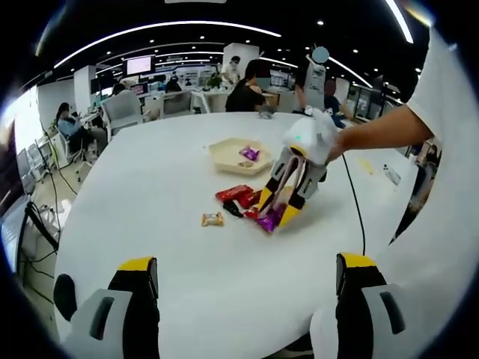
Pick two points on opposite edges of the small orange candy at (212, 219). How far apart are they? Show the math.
Real span ≈ 4.5 cm
Edge pixels: (200, 219), (223, 219)
Apparent span = 223 - 200 = 23 px
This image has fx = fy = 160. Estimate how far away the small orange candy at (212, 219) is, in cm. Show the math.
Depth = focal length × real span / apparent span = 160 × 4.5 / 23 = 31.3 cm
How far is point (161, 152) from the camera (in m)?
0.523
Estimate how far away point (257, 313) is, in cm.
16.8
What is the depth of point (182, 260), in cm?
22.7
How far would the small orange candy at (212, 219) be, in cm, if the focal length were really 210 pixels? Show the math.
Depth = focal length × real span / apparent span = 210 × 4.5 / 23 = 41.1 cm
